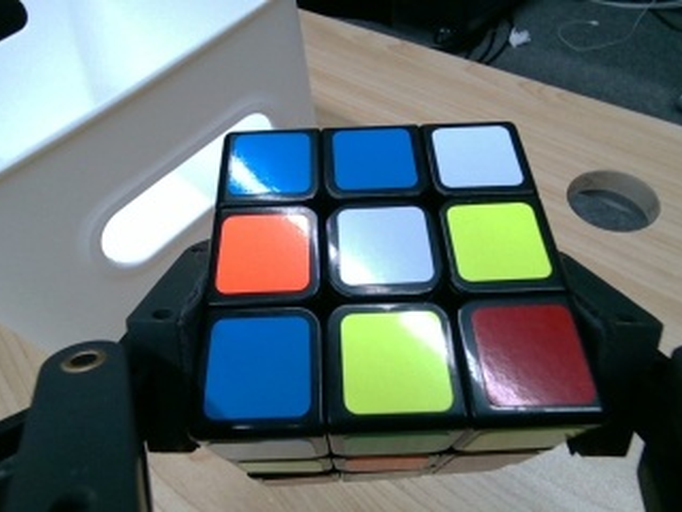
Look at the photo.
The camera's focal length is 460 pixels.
the depth at the white bin located at (43, 180)? (in centimetres) Answer in a sentence. The camera is 13.3 cm from the white bin located at (43, 180).
I need to know: is the point at (612, 280) over 20 cm from the camera? Reply YES or NO. YES
How far away from the viewer does the point at (231, 107) sit? (in centimetres) Answer in a sentence. The camera is 17.2 cm from the point at (231, 107).
What's the camera depth reading for the point at (239, 50)? (in centimetres) Answer in a sentence. That's 16.2 cm.
